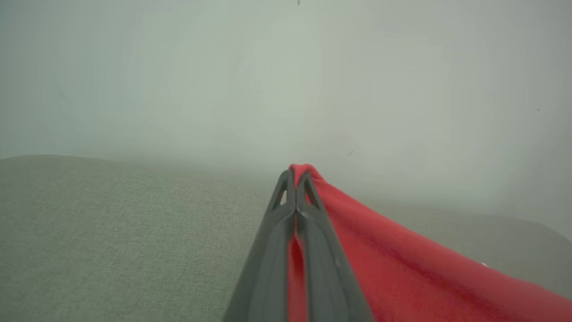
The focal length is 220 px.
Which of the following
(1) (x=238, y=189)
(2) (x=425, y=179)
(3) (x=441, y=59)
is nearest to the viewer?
(1) (x=238, y=189)

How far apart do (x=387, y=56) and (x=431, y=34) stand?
8.0 cm

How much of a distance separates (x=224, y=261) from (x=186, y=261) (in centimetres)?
3.4

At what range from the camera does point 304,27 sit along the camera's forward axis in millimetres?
349

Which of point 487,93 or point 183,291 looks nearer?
point 183,291

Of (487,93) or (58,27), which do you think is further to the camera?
(487,93)

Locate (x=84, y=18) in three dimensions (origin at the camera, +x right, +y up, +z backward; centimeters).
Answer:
(-32.6, 24.6, -32.0)

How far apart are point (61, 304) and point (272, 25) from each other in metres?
0.415

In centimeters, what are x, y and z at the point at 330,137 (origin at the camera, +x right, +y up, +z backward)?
(9.3, 7.2, -46.1)

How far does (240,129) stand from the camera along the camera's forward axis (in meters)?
0.440

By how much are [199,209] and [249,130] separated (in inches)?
9.27

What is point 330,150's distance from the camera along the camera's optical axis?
48.0 centimetres

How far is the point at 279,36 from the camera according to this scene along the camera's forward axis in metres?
0.354

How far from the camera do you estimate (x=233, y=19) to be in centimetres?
33.7

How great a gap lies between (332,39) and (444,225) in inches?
14.35

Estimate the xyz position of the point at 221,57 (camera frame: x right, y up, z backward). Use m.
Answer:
(-0.112, 0.196, -0.366)

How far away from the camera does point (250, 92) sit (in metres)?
0.402

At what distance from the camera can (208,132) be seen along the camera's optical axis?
17.32 inches

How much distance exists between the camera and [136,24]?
0.331m

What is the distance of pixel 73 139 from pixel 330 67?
541 millimetres

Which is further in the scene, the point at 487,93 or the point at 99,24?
the point at 487,93

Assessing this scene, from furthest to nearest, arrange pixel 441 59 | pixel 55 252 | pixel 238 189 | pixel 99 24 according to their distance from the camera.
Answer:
pixel 441 59 → pixel 99 24 → pixel 238 189 → pixel 55 252

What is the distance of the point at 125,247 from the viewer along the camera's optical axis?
18.8cm
